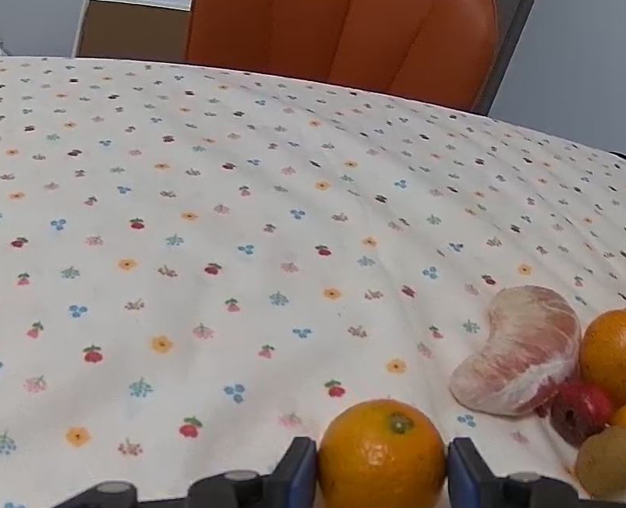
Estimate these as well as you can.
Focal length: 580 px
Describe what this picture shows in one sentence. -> A gripper holds a small orange citrus fruit over a table with a patterned white cloth, with a peeled citrus segment and other fruit to the right and a chair behind the table.
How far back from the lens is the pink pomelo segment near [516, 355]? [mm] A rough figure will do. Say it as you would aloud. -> two hundred twenty-two millimetres
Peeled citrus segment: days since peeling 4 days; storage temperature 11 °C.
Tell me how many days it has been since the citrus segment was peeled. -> It has been 4 days since the citrus segment was peeled.
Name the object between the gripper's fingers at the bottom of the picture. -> It is a small orange citrus fruit, like a mandarin.
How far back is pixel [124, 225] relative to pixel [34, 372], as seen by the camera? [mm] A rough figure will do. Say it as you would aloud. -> seventy-nine millimetres
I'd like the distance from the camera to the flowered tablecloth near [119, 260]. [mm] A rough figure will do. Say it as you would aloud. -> two hundred forty-one millimetres
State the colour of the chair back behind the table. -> The chair back is orange-brown.
